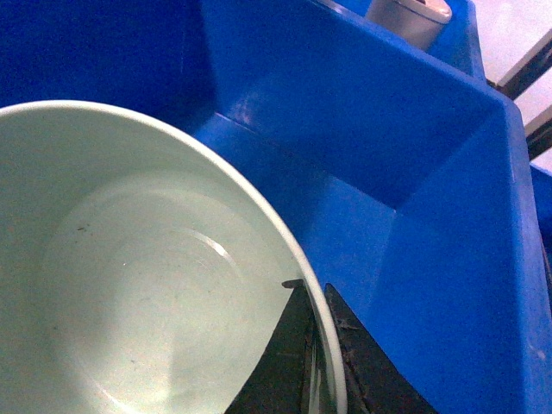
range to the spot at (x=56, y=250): 11.3 cm
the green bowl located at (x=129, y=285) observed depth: 11.6 cm
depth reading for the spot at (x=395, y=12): 56.3 cm
